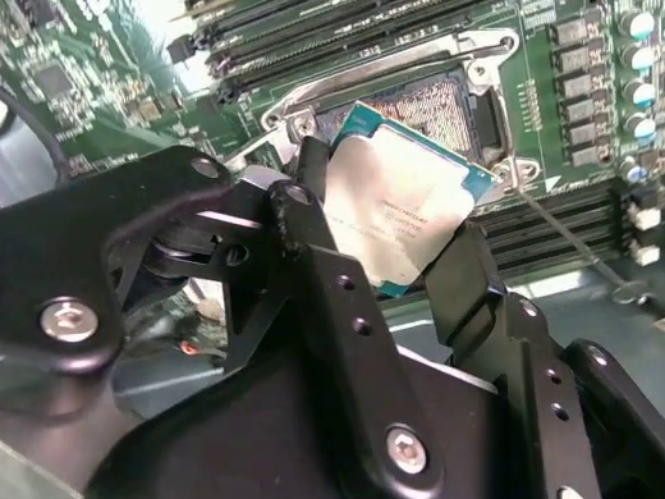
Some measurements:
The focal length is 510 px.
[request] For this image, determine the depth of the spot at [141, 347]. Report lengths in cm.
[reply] 31.1 cm
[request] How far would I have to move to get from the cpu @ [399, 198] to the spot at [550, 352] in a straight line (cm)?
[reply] 5.7 cm
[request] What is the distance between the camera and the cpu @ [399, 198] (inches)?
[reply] 5.5 in
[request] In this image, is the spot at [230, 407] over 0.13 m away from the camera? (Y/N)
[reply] N
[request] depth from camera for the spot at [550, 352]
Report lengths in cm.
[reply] 10.5 cm
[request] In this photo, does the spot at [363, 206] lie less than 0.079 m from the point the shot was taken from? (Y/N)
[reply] N
